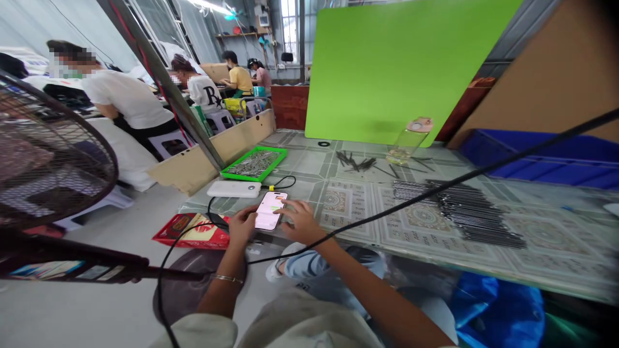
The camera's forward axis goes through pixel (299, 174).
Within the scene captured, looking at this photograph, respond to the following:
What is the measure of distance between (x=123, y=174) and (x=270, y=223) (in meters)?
2.02

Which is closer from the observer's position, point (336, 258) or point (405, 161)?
point (336, 258)

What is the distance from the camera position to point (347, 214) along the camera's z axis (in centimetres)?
40.8

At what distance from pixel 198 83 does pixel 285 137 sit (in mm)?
1771

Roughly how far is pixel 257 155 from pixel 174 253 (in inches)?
40.38

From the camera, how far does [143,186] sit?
5.191 ft

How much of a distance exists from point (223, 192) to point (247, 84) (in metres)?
2.96

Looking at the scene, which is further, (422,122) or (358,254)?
(358,254)

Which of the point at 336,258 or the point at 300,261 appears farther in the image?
the point at 300,261

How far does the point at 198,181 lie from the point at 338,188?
1.508 feet

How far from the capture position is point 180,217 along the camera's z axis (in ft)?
3.69

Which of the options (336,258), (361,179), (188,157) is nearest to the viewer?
(336,258)

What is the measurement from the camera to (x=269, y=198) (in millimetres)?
453

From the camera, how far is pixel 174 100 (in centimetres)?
34.8

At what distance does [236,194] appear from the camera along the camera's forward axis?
0.46 metres

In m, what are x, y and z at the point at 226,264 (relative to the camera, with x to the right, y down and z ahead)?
(-0.141, 0.231, 0.293)

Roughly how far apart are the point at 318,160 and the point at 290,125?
42.1cm

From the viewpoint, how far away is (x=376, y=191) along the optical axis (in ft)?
1.59

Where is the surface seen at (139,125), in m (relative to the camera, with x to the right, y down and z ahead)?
(-1.450, -0.590, 1.372)

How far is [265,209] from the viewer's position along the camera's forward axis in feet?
1.37

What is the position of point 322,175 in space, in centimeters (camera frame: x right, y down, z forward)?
(8.6, 0.5, 55.0)

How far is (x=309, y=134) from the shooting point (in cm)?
82.0

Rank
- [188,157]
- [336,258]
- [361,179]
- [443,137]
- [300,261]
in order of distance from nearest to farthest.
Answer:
[336,258], [188,157], [361,179], [300,261], [443,137]
